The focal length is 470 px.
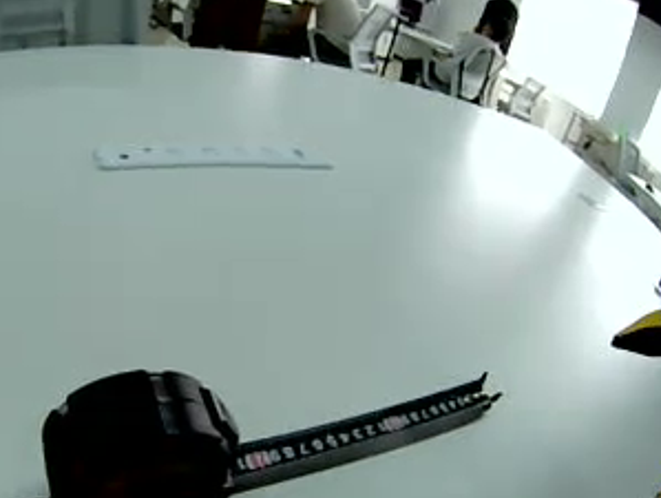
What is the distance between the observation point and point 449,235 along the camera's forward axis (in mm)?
572

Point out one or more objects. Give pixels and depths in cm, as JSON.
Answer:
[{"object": "table", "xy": [231, 268], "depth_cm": 37.4}]

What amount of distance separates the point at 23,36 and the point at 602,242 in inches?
51.04

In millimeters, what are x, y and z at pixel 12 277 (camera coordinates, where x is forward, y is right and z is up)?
(284, -228, -14)

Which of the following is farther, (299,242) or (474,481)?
(299,242)

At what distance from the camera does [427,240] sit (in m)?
0.540

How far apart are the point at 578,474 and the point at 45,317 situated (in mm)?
437

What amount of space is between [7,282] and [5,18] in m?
0.867

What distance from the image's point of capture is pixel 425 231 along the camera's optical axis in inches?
21.93

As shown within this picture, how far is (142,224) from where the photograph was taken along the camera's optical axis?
1.260 feet

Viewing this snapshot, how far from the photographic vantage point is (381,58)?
14.799 ft

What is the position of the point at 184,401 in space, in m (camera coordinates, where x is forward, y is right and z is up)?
(0.173, -0.057, -0.060)

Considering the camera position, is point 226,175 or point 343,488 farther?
point 226,175

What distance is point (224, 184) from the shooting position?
48.4 centimetres

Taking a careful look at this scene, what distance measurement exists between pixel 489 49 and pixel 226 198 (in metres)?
4.006

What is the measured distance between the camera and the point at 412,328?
39.5 cm

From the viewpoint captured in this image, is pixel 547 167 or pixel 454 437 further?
pixel 547 167

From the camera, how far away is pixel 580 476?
0.329 metres
